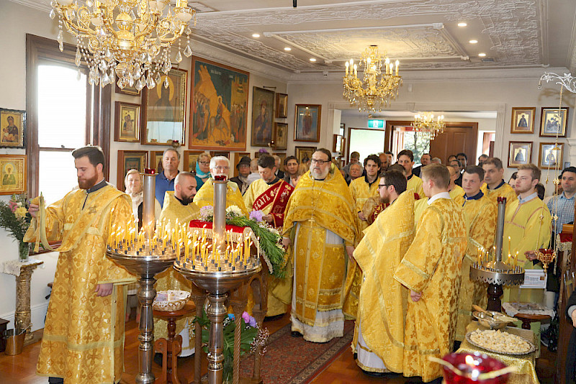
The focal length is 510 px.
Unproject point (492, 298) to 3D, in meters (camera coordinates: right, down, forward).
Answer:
(1.70, 0.88, 4.19)

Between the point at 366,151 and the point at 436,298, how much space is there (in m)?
17.1

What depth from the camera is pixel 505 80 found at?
10.9m

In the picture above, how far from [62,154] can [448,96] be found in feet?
27.1

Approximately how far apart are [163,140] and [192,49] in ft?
6.16

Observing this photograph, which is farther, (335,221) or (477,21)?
(477,21)

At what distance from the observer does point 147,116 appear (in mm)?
8180

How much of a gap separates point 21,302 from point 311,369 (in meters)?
3.22

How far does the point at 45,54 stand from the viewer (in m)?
6.34

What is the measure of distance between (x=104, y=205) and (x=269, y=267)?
143 centimetres

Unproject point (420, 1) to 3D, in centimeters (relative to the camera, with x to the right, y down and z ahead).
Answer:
(164, -237, 629)

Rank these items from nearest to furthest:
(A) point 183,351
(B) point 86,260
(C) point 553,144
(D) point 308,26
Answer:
(B) point 86,260
(A) point 183,351
(D) point 308,26
(C) point 553,144

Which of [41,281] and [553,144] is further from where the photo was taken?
[553,144]

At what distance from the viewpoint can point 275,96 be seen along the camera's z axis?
40.6ft

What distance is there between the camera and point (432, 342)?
4.47m

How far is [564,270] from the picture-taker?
4504mm

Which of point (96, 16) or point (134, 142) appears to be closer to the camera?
point (96, 16)

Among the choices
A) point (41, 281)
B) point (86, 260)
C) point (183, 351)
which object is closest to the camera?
point (86, 260)

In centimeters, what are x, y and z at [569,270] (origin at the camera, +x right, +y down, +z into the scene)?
(222, 62, 400)

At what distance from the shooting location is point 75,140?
23.3 ft

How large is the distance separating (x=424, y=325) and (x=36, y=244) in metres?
3.30

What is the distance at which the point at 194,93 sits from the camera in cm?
945

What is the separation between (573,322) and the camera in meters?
2.86
